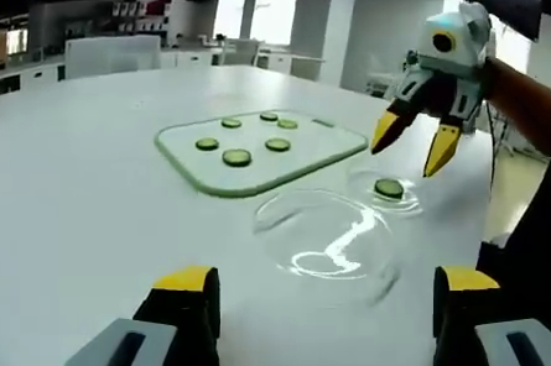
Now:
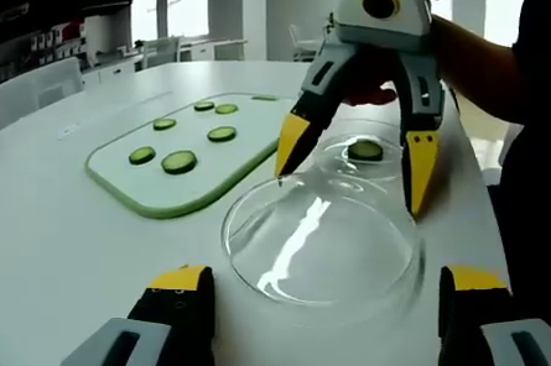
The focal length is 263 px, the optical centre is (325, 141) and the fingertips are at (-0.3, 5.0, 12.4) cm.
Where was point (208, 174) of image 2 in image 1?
[260, 173]
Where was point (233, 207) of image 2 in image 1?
[266, 202]
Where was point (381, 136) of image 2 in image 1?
[408, 180]
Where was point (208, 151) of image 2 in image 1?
[263, 155]
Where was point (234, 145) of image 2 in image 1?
[286, 156]
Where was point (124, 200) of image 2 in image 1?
[186, 176]
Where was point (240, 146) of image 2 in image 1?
[291, 158]
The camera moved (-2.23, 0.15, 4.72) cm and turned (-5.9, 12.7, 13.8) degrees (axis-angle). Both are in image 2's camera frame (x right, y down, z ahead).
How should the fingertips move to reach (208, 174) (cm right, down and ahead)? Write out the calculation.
Same point in image 1: (260, 173)
Lens distortion: small
Without the rotation = (260, 173) rotated by (5.9, -12.7, -13.8) degrees = (202, 170)
Disparity in x = 202 - 208 = -6 px, too small to triangulate
Depth by eye ≈ 19.5 cm
Right of the camera ≈ -9.3 cm
Down from the camera ≈ 2.7 cm
From the fingertips = (right, down, depth) - fingertips = (-9.3, 2.7, 19.5) - (-0.3, 5.0, 12.4) = (-9.0, -2.3, 7.1) cm
Would closing now pinch that exact spot? no
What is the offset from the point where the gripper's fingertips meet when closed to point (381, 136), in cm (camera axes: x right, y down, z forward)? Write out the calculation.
Same point in image 1: (408, 180)
Lens distortion: too large to triangulate
Depth by eye ≈ 28.7 cm
Right of the camera ≈ 6.3 cm
Down from the camera ≈ -0.6 cm
From the fingertips = (right, down, depth) - fingertips = (6.3, -0.6, 28.7) - (-0.3, 5.0, 12.4) = (6.6, -5.6, 16.3) cm
Would closing now pinch that exact spot? no
